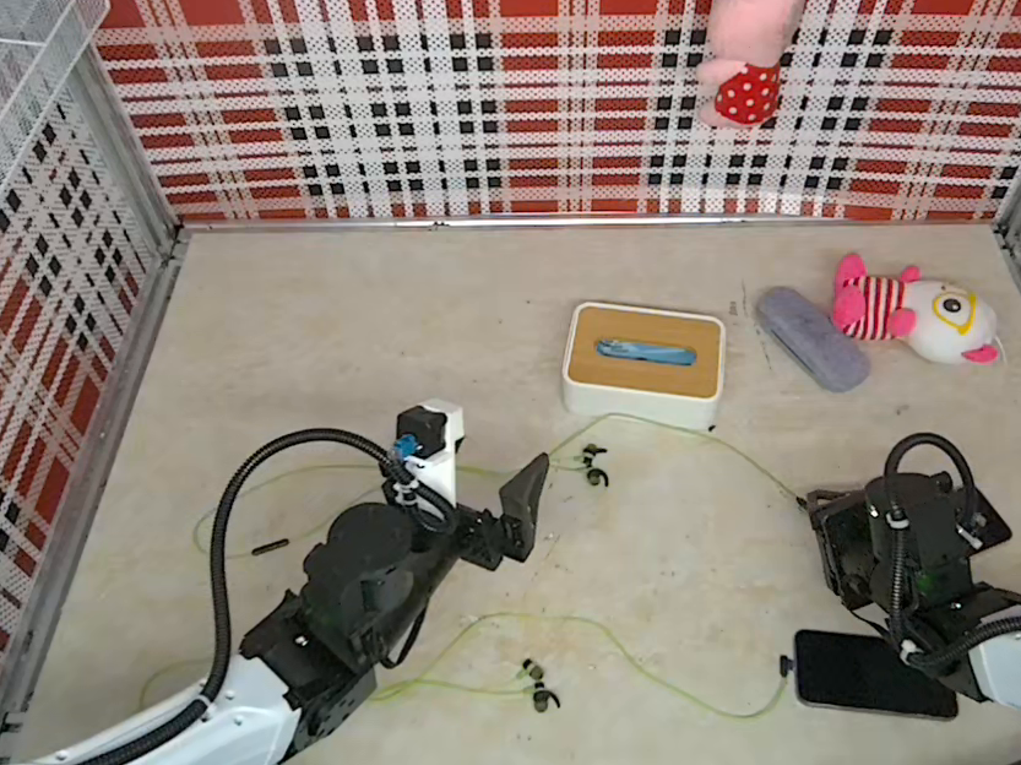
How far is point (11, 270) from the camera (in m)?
0.937
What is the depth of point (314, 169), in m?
1.217
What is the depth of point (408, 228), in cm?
129.6
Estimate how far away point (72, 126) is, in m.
1.070
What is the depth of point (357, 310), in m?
1.150
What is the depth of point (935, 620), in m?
0.661
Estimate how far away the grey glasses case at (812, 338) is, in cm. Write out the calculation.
Real size ≈ 17.3 cm
Edges: (762, 288), (862, 388)
Apparent size = √((862 - 762)² + (388 - 288)²) = 141 px
Focal length ≈ 900 px
Depth = focal length × real size / apparent size = 900 × 17.3 / 141 = 110.4 cm
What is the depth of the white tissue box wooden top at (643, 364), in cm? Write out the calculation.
Real size ≈ 18.6 cm
Edges: (562, 352), (724, 376)
Apparent size = √((724 - 562)² + (376 - 352)²) = 164 px
Depth = focal length × real size / apparent size = 900 × 18.6 / 164 = 102.1 cm
